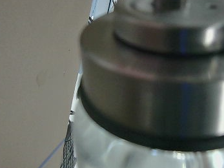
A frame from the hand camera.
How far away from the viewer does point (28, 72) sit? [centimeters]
roughly 39.7 centimeters
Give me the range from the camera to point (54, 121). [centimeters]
roughly 56.2 centimeters
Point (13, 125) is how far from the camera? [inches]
roughly 15.8 inches
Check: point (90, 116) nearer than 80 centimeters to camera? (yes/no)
yes
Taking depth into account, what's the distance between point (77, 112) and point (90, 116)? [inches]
roughly 1.0 inches
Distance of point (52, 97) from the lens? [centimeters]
roughly 51.7 centimeters
